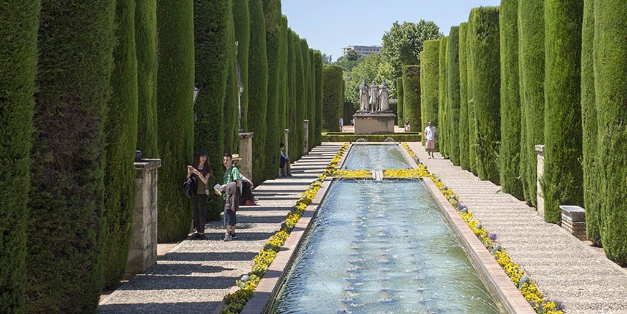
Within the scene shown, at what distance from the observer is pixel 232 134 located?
54.3 feet

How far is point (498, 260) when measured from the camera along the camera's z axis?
1084cm

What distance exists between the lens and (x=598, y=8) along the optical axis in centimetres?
1152

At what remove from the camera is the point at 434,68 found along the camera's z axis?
39062 millimetres

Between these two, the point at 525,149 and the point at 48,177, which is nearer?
the point at 48,177

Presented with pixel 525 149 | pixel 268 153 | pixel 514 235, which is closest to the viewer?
pixel 514 235

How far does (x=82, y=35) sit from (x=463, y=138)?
66.6 ft

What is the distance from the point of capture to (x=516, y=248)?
1223 cm

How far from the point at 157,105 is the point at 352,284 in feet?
16.4

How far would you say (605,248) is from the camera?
11430 mm

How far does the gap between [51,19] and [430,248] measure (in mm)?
7137

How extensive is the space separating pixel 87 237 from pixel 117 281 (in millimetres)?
2047

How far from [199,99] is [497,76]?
9.85 metres

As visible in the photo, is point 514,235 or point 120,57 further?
point 514,235

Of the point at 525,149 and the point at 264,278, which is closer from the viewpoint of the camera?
the point at 264,278

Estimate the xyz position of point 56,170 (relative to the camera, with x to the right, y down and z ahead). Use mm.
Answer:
(-2463, 132, 7852)

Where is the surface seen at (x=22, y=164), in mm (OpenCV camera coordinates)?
(-2332, 61, 6559)

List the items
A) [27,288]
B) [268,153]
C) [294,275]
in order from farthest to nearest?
[268,153]
[294,275]
[27,288]

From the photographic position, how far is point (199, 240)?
13.4 metres

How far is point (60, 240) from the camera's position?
783 centimetres

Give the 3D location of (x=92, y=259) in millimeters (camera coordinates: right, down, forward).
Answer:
(-2217, 1027, 8203)

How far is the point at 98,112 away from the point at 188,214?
5657 mm

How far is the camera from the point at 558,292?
30.5 feet
